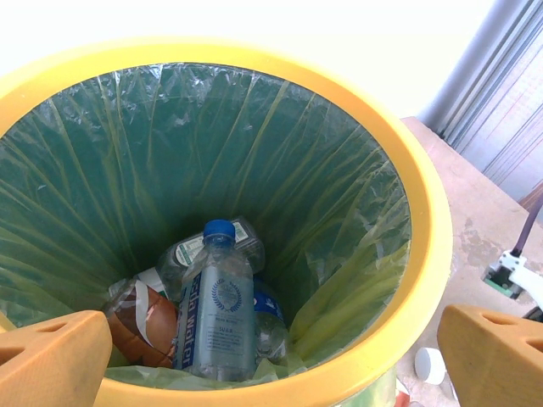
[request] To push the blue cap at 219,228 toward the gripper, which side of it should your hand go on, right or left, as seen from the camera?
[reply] left
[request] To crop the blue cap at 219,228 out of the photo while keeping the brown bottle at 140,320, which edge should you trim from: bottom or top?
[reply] top
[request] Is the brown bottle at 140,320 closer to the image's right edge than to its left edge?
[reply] no
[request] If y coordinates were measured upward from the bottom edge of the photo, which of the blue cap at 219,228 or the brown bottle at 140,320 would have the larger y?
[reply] the blue cap
